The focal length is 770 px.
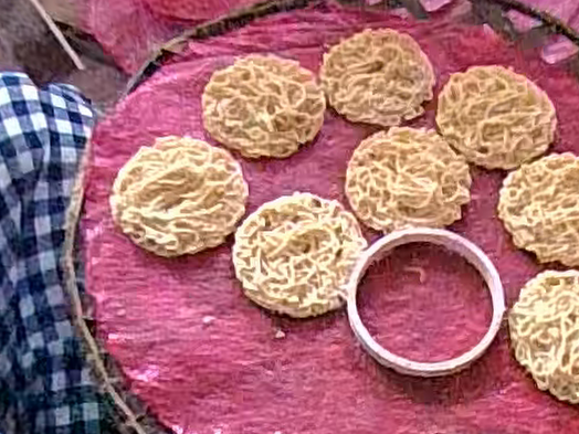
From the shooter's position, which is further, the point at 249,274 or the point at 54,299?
the point at 54,299

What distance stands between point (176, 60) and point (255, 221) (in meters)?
0.138

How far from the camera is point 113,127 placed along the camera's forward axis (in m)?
0.496

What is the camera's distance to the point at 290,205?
0.464 m

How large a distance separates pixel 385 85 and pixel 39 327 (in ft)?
0.894

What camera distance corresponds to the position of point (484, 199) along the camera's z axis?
0.466 m

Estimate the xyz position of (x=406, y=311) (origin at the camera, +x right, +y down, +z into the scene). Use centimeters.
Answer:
(6.7, 5.4, 43.0)

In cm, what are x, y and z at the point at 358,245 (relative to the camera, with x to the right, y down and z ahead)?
(4.1, 1.7, 45.0)

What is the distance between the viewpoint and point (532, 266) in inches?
17.51

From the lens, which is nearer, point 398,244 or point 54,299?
point 398,244

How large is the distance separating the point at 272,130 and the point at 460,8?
17.2 cm

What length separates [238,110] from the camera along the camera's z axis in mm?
500

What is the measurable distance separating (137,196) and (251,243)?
2.84 inches

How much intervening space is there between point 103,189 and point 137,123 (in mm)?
53

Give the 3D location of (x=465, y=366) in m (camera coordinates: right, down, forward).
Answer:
(0.096, 0.081, 0.407)

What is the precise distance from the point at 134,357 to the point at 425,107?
24.5 centimetres

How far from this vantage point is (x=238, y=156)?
1.609 feet

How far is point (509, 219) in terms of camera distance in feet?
1.497

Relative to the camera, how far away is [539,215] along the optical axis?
17.75 inches

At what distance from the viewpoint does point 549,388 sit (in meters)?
0.396
